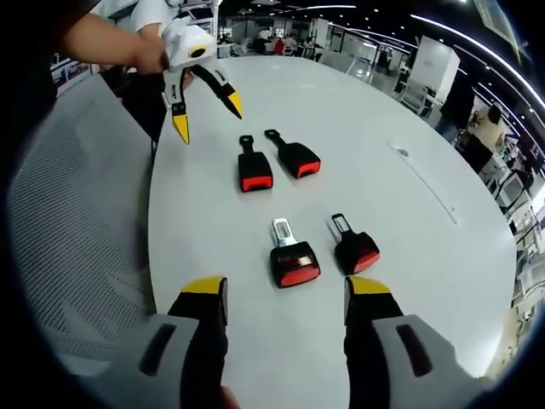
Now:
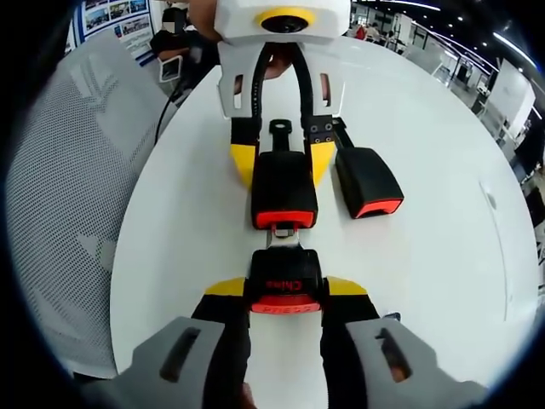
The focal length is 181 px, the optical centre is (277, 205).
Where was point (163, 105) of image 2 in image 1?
[149, 141]
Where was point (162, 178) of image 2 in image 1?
[171, 187]
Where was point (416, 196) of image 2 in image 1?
[334, 161]
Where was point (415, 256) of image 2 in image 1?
[342, 191]
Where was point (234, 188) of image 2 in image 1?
[224, 181]
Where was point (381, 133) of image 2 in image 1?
[303, 132]
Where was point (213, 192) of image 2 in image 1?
[212, 185]
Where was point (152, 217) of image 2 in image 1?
[174, 210]
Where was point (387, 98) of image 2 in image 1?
[306, 105]
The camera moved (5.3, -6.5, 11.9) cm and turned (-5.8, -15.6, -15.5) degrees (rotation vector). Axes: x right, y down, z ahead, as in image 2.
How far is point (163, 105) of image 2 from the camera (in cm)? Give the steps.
Match in image 1: (149, 141)
Lens distortion: too large to triangulate
Depth ~ 23.4 cm
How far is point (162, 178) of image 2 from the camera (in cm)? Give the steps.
Match in image 1: (171, 187)
Lens distortion: too large to triangulate
Depth ~ 18.7 cm
